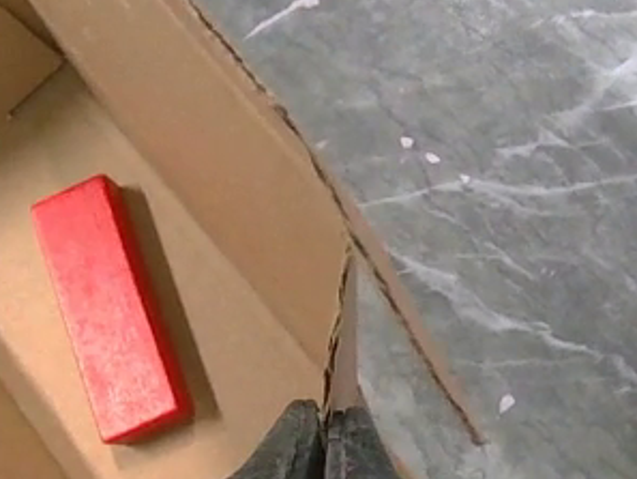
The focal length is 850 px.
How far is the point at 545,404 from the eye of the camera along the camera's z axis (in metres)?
0.25

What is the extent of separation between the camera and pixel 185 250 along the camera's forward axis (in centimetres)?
29.0

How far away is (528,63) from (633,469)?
136 millimetres

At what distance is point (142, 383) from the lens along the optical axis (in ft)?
0.88

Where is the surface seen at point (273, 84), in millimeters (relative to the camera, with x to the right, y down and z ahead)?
(-16, -54, 308)

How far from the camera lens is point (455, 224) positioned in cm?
27.4

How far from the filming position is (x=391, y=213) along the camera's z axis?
0.922 feet

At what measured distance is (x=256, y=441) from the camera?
267mm

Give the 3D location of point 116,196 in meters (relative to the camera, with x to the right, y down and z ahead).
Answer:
(-0.069, -0.014, 0.295)

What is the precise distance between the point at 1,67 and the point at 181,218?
0.08 m

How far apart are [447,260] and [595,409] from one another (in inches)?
2.57

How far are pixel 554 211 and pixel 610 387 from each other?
58 millimetres

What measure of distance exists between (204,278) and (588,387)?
0.13 meters

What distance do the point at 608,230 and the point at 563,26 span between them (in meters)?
0.07

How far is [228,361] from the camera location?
0.28 m

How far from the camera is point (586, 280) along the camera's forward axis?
0.26m

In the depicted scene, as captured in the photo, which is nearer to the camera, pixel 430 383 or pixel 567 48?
pixel 430 383

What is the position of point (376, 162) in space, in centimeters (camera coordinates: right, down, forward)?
(2.0, -2.6, 28.8)

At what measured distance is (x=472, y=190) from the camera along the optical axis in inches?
10.88
